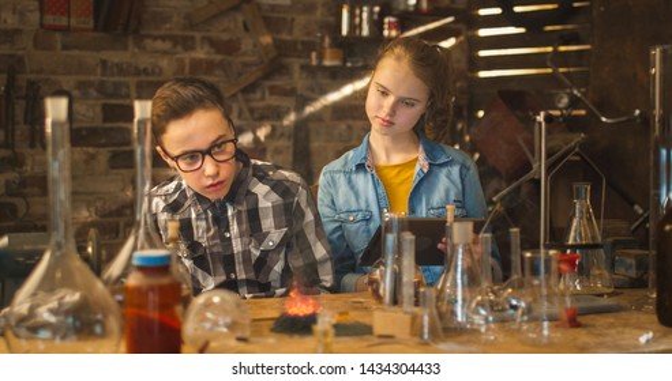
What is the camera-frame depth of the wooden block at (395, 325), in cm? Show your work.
Edge pixels: (371, 323), (414, 323)
Real size across the view ≈ 5.8 cm
Apparent size = 414 - 371 = 43 px
Focal length ≈ 1460 px
Distance from the camera = focal length × real size / apparent size = 1460 × 5.8 / 43 = 196.9 cm
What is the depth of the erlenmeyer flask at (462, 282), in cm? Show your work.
Edge pixels: (472, 221), (450, 329)
Real size across the view ≈ 15.6 cm
Apparent size = √((472 - 450)² + (329 - 221)²) = 110 px
Distance from the camera = focal length × real size / apparent size = 1460 × 15.6 / 110 = 207.1 cm
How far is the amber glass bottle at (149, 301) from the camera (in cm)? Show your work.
Edge pixels: (153, 249), (153, 353)
Real size across the view ≈ 13.2 cm
Apparent size = 353 - 249 = 104 px
Distance from the camera = focal length × real size / apparent size = 1460 × 13.2 / 104 = 185.3 cm
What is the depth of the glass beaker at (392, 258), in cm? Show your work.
Edge pixels: (395, 212), (395, 305)
Real size across the view ≈ 13.9 cm
Apparent size = 305 - 212 = 93 px
Distance from the camera = focal length × real size / apparent size = 1460 × 13.9 / 93 = 218.2 cm
